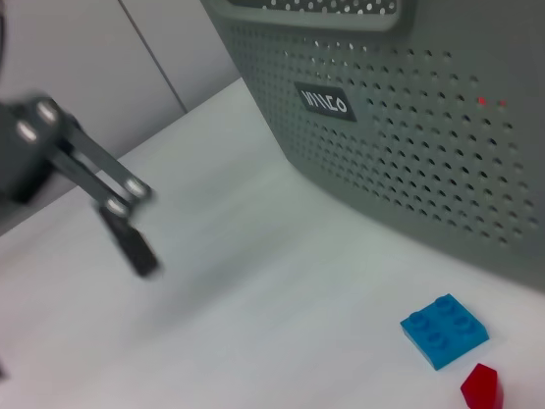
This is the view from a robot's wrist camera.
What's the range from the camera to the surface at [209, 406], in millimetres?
about 341 millimetres
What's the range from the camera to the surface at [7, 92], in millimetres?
about 659 millimetres
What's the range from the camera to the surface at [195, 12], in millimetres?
about 716 millimetres
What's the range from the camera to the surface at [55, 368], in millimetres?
about 436 millimetres
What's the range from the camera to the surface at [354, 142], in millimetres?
about 343 millimetres
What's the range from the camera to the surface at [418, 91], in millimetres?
about 261 millimetres
